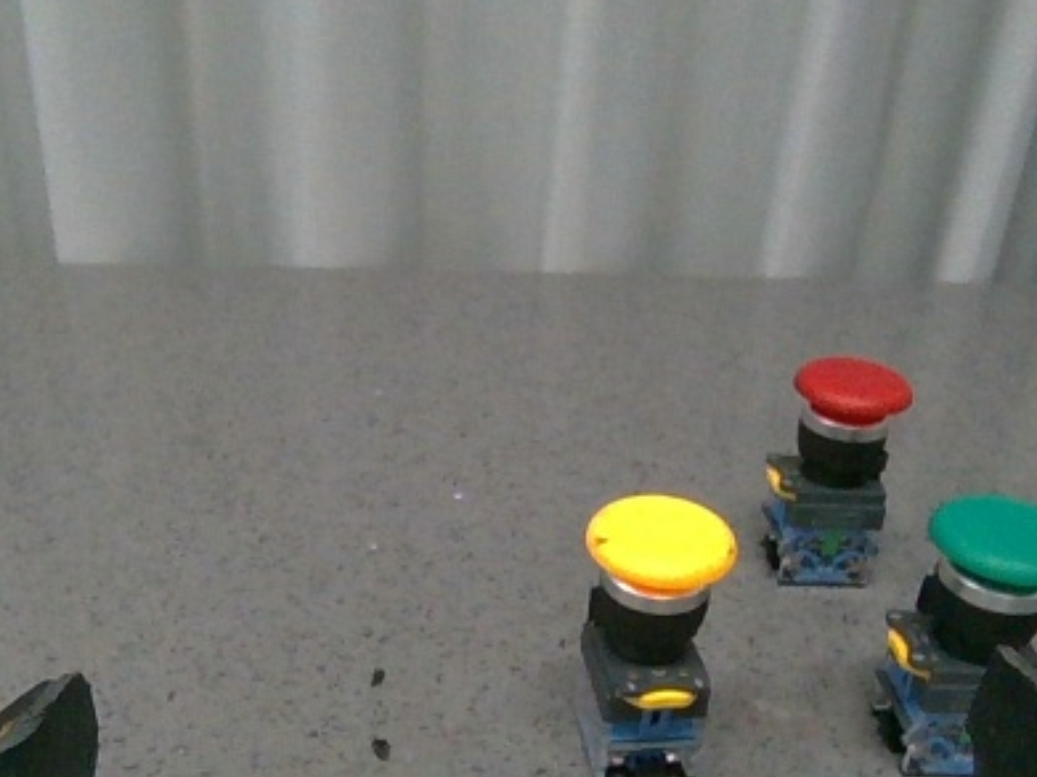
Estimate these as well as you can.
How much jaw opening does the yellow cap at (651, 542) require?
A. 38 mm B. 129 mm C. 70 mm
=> A
